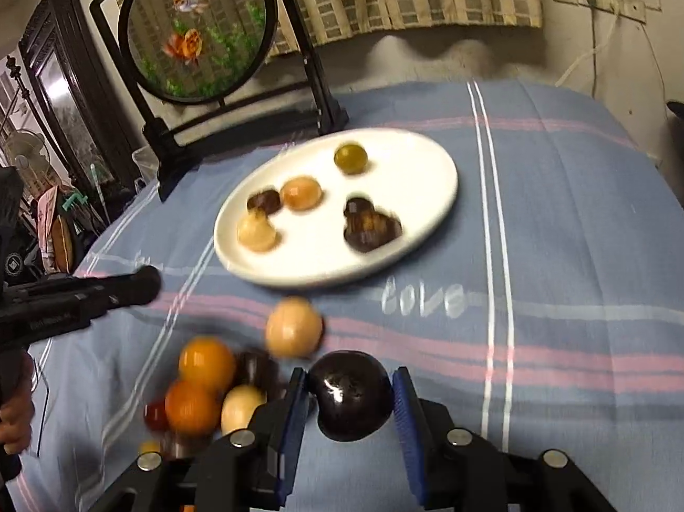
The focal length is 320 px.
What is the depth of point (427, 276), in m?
0.244
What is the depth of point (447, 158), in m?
0.291
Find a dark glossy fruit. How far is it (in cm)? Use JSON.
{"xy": [351, 396], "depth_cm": 11.5}
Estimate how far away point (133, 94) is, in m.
0.407
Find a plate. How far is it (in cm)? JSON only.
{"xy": [430, 162], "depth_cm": 31.1}
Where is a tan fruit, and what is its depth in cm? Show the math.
Position in the image: (293, 327)
Opposite edges: (293, 359), (295, 296)
Apparent size = √((295 − 293)² + (359 − 296)²) = 63 px
Actual size ≈ 4.7 cm
Distance = focal length × actual size ÷ apparent size = 320 × 4.7 ÷ 63 = 23.9 cm
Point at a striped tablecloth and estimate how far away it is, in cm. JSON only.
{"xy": [592, 246], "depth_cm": 20.7}
